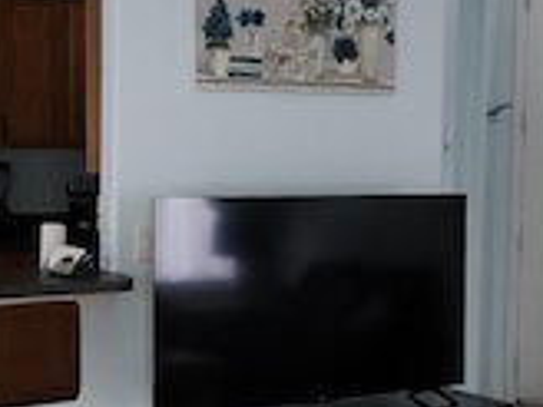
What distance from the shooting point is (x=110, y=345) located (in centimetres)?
436

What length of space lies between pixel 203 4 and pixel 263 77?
303 millimetres

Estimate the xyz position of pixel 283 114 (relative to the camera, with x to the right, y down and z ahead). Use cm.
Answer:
(4, -29, 457)

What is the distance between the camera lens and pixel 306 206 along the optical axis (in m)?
4.25

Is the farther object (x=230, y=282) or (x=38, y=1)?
(x=38, y=1)

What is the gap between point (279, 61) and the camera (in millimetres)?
4532

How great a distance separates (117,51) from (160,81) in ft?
0.53

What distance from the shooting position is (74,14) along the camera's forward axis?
24.0 ft

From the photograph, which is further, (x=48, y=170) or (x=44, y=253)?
(x=48, y=170)

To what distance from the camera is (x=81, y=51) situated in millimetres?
7412

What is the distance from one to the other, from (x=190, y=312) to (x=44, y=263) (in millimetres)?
528

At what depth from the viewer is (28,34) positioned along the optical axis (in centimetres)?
722

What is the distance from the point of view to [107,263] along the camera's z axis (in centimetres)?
439

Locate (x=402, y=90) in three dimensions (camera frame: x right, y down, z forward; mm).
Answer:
(453, -388, 4770)

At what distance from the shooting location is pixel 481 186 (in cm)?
702

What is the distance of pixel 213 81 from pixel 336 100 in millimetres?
463

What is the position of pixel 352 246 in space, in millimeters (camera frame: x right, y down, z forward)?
(255, 134, 4327)

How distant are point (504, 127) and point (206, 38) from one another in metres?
2.97

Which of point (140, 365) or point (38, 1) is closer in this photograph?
point (140, 365)

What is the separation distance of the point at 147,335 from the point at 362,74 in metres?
1.13

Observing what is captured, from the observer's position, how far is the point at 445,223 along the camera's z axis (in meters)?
4.48
